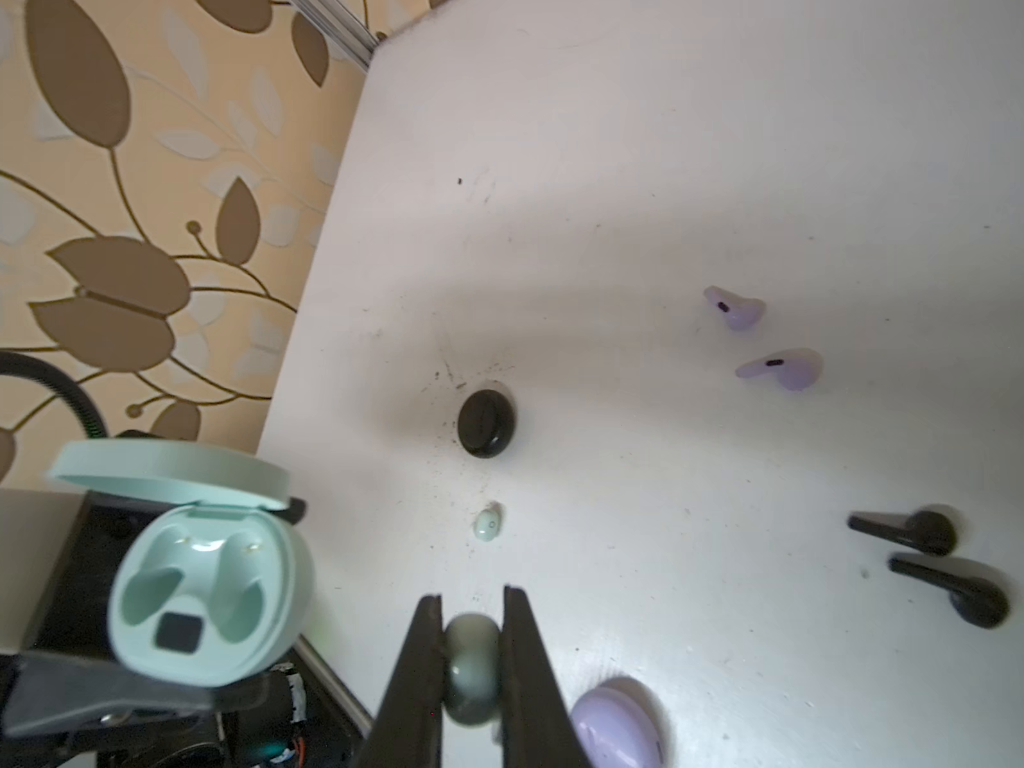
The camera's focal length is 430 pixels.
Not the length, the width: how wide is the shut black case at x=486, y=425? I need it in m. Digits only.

0.045

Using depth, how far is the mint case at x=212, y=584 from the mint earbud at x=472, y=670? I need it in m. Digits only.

0.080

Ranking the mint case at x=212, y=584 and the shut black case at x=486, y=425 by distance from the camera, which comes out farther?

shut black case

